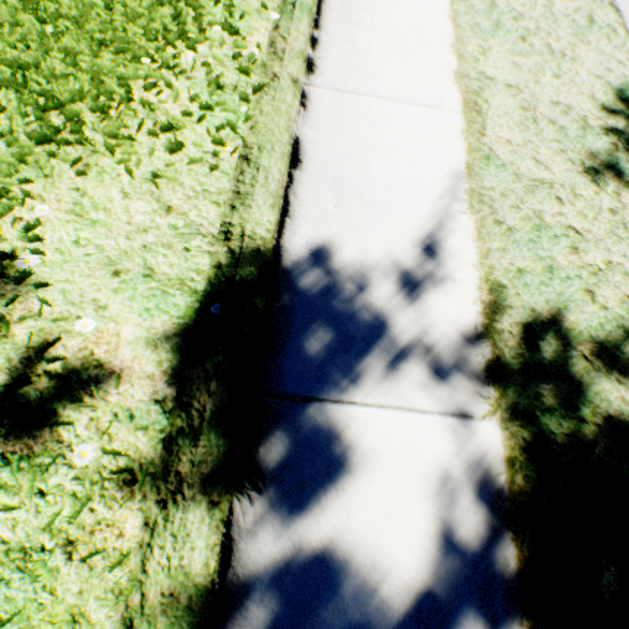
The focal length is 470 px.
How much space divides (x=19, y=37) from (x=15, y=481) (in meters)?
2.83

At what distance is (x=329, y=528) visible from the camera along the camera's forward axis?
2003 mm

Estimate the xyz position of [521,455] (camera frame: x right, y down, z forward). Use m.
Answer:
(0.97, 0.65, 2.19)

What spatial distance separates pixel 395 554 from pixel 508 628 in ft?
1.64

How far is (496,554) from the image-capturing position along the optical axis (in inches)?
79.3

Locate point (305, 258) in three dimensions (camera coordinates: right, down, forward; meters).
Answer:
(-0.04, -0.31, 2.55)

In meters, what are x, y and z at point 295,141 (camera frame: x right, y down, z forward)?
(-0.12, -1.12, 2.93)

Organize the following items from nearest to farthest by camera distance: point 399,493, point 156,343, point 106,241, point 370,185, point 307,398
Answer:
point 399,493, point 307,398, point 156,343, point 106,241, point 370,185

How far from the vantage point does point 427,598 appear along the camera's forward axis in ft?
6.33

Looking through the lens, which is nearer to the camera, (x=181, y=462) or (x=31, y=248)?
(x=181, y=462)

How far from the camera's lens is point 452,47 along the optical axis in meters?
3.63

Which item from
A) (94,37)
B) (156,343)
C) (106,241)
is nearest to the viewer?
(156,343)

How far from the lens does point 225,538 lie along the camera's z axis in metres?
1.96

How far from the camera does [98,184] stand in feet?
8.97

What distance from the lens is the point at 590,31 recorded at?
4049mm

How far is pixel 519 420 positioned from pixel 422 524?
27.0 inches

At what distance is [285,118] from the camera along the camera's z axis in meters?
3.00

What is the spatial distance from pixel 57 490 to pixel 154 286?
37.7 inches

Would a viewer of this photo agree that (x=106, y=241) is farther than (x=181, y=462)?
Yes

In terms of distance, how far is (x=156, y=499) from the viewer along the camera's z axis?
2.06 meters

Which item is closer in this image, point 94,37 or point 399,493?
point 399,493

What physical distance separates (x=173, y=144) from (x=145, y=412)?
1.59 m

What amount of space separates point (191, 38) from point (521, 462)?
3508 millimetres
